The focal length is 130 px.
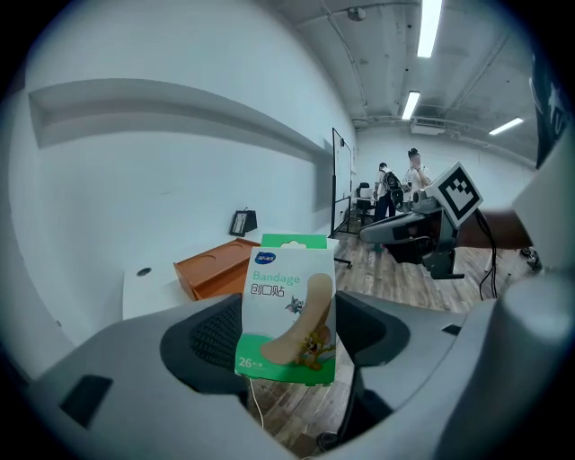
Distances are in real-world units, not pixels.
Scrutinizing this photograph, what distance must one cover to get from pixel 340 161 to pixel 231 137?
5.356ft

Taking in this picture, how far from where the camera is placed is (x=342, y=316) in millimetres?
75

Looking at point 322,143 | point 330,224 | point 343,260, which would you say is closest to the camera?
point 322,143

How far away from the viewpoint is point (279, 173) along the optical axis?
1.17m

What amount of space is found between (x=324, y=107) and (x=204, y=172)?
200.4 centimetres

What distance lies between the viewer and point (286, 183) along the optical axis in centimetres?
127.4

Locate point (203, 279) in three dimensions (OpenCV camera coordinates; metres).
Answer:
(-0.205, 0.119, 0.285)

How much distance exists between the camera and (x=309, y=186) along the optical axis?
1707 millimetres

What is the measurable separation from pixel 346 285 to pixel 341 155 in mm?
1830

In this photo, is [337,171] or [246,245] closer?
[246,245]

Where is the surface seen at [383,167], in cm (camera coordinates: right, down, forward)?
(227.4, -152.3, 271.0)

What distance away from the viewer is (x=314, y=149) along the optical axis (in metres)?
1.61

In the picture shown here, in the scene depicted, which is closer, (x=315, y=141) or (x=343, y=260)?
(x=315, y=141)

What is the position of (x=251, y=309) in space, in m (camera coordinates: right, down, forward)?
(-0.026, 0.056, 0.086)

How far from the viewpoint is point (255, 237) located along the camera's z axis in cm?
76.1

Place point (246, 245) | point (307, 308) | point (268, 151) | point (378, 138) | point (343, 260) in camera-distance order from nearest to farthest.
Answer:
point (307, 308)
point (246, 245)
point (268, 151)
point (343, 260)
point (378, 138)

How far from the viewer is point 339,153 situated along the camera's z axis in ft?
5.56

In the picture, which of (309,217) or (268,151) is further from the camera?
(309,217)

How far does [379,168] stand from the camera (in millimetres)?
2824

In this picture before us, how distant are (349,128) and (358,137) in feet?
5.26

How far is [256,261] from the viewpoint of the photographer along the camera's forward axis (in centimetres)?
9.9

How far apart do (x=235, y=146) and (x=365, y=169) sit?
5.16 meters

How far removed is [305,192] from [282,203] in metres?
0.47
